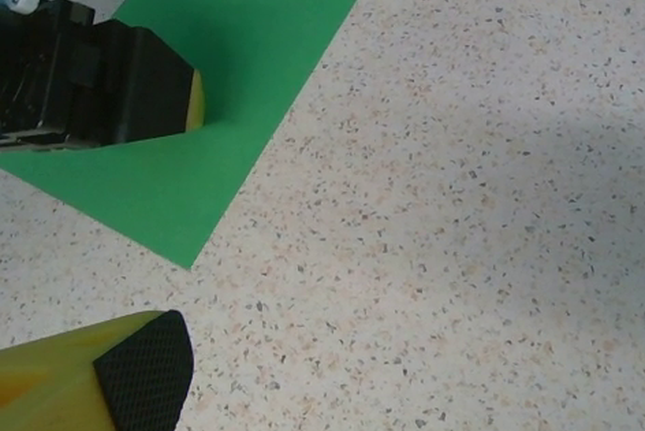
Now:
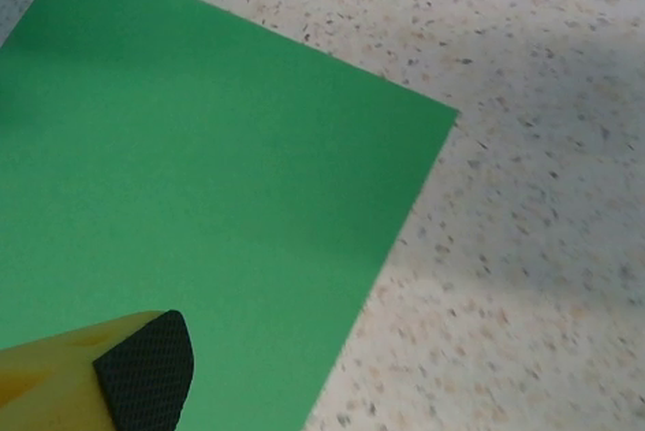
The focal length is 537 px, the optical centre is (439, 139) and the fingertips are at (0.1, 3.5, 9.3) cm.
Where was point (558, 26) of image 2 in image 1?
[596, 128]
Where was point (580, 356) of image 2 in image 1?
[611, 382]
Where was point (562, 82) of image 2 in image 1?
[599, 170]
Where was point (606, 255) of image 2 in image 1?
[632, 302]
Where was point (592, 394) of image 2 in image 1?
[621, 415]
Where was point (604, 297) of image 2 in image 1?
[631, 336]
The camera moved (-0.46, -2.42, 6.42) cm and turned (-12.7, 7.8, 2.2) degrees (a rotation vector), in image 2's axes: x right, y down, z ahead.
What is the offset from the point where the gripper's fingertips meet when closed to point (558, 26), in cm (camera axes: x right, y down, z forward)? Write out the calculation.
In image 1: (596, 128)
Lens distortion: small
Corrected for the turn = (596, 128) rotated by (12.7, -7.8, -2.2) degrees = (520, 4)
Shift in x = 520 - 558 = -38 px
Pixels from centre = 520 - 439 = 81 px
Depth = (focal length · move right - pixels from centre · move ahead) / shift = (537 · (-0.46) - 81 · 6.42) / (-38) = (-247.02 - 520.02) / (-38) = -767.04 / (-38) = 20.2 cm
Right of the camera = (x - centre x) · depth / focal length = (558 - 439) · 20.2 / 537 = 4.5 cm
Down from the camera = (y - centre y) · depth / focal length = (26 - 139) · 20.2 / 537 = -4.3 cm
From the fingertips = (right, down, depth) - fingertips = (4.5, -4.3, 20.2) - (0.1, 3.5, 9.3) = (4.4, -7.8, 10.9) cm
Would closing now pinch that exact spot? no
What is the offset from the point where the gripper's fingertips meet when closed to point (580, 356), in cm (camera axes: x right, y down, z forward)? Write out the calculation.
In image 1: (611, 382)
Lens distortion: small
Corrected for the turn = (611, 382) rotated by (12.7, -7.8, -2.2) degrees = (530, 240)
Shift in y = 240 - 356 = -116 px
Pixels from centre = 240 - 139 = 101 px
Depth = (focal length · move down - pixels from centre · move ahead) / shift = (537 · (-2.42) - 101 · 6.42) / (-116) = (-1299.54 - 648.42) / (-116) = -1947.96 / (-116) = 16.8 cm
Right of the camera = (x - centre x) · depth / focal length = (580 - 439) · 16.8 / 537 = 4.4 cm
Down from the camera = (y - centre y) · depth / focal length = (356 - 139) · 16.8 / 537 = 6.8 cm
From the fingertips = (right, down, depth) - fingertips = (4.4, 6.8, 16.8) - (0.1, 3.5, 9.3) = (4.3, 3.3, 7.5) cm
Would closing now pinch that exact spot? no
